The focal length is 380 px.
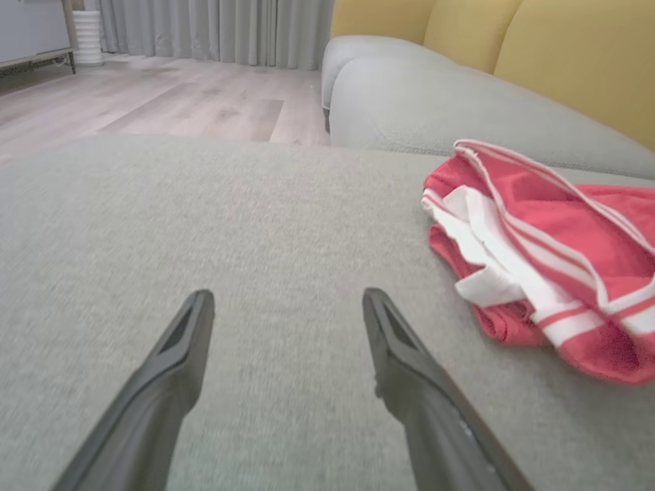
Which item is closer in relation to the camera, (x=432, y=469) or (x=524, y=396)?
(x=432, y=469)

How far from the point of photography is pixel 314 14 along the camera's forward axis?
3195 mm

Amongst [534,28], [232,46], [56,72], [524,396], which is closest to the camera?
[524,396]

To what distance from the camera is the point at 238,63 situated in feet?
10.96

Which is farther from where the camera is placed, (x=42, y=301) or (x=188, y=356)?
(x=42, y=301)

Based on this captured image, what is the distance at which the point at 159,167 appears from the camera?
34.1 cm

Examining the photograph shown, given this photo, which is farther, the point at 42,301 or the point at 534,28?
the point at 534,28

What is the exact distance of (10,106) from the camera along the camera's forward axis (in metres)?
1.65

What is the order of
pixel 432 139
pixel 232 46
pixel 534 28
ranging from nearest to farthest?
1. pixel 432 139
2. pixel 534 28
3. pixel 232 46

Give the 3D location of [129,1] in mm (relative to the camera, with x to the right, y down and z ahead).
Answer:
(-1674, -2080, 3107)

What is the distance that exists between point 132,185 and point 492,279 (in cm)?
27.5

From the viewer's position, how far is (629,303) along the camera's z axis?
0.544 ft

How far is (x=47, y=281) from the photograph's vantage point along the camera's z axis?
0.644ft

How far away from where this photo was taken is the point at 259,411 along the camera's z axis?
0.15 meters

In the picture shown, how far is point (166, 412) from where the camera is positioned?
0.07 metres

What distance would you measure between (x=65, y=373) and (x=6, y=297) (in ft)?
0.23

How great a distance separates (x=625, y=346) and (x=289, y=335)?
0.15 metres

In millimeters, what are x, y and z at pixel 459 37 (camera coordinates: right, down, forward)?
(644, -1025, 1976)

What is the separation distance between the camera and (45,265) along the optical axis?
207mm

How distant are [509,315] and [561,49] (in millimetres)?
1293

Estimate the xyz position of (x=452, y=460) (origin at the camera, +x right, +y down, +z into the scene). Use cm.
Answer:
(2.2, 3.7, 6.4)

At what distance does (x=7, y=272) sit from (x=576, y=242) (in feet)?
1.06
